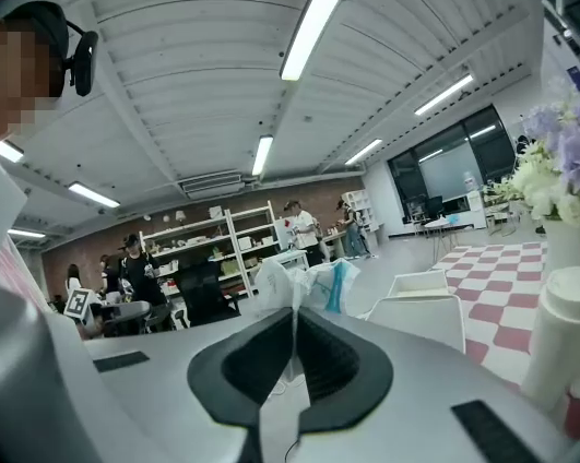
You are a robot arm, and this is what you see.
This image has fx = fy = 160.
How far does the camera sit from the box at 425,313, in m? The camera is 0.284 metres from the box at 425,313.
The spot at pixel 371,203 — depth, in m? The camera is 5.322 metres from the spot at pixel 371,203.
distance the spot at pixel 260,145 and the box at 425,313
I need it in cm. It comes to 270.6 centimetres.
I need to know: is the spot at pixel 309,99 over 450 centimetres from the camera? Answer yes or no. No.
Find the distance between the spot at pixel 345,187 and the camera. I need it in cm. Close to 533.5 centimetres.
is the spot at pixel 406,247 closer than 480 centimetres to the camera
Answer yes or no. Yes.
